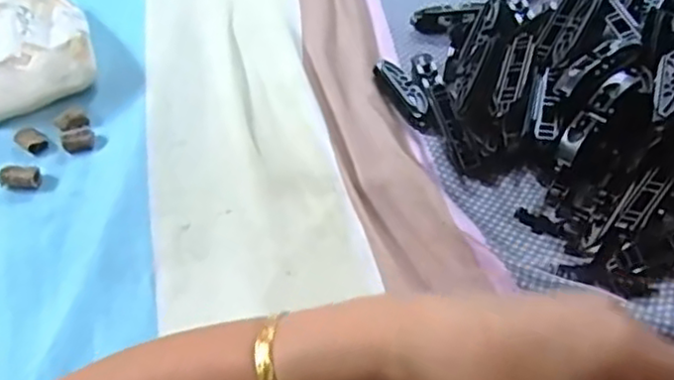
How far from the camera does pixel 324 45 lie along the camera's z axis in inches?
23.50

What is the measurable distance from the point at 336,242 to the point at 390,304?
17.7 cm

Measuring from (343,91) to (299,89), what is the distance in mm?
36

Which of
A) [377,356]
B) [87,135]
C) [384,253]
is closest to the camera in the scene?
[377,356]

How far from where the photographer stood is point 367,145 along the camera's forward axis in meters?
0.50

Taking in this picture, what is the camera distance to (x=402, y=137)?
1.653 ft

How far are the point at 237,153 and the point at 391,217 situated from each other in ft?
0.46

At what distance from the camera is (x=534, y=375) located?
0.24 meters

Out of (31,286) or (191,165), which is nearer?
(31,286)

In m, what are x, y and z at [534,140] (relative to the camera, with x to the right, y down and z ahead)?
(0.133, -0.033, 0.447)

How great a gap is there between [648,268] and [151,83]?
0.42 metres

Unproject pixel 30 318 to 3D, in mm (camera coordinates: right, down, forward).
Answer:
(-197, 83, 444)

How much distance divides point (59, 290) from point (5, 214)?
0.09m

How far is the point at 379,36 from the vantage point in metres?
0.59

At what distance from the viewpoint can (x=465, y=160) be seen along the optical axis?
475 millimetres

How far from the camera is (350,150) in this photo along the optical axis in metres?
0.50

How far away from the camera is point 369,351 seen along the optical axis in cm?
26.0

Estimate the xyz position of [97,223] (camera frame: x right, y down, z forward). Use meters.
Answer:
(-0.170, 0.025, 0.492)

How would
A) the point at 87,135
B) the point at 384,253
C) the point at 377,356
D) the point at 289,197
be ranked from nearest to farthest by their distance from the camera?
the point at 377,356
the point at 384,253
the point at 289,197
the point at 87,135

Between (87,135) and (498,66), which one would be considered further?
(87,135)

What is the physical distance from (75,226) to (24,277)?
1.93 inches

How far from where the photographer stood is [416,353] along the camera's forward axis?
25.0 centimetres
